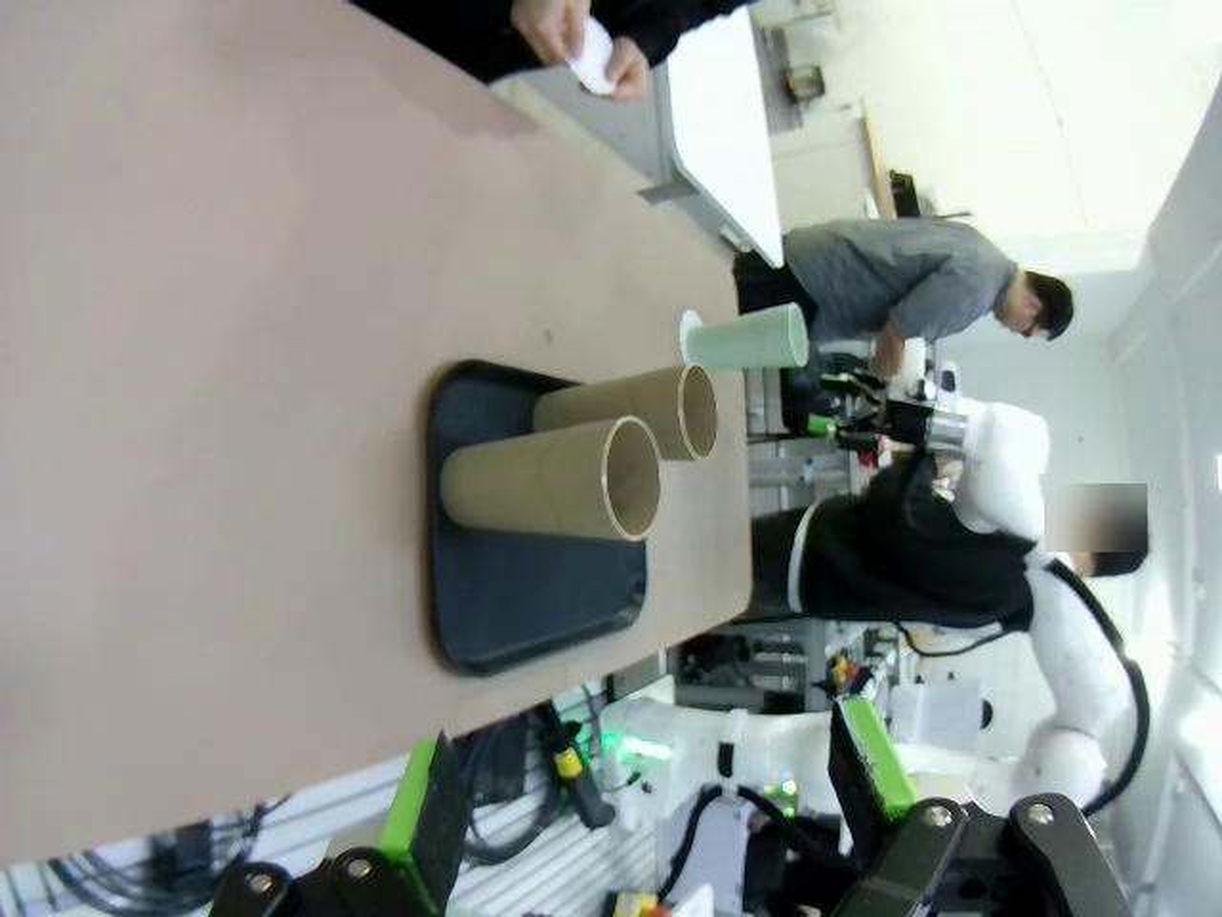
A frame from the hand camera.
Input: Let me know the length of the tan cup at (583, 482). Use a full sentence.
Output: The longest measurement of the tan cup at (583, 482) is around 0.169 meters.
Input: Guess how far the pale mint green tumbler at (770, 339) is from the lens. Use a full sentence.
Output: By my estimate, the pale mint green tumbler at (770, 339) is 0.897 meters from the camera.
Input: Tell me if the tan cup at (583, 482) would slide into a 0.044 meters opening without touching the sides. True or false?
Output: false
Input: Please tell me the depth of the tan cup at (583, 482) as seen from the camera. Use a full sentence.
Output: By my estimate, the tan cup at (583, 482) is 0.455 meters from the camera.
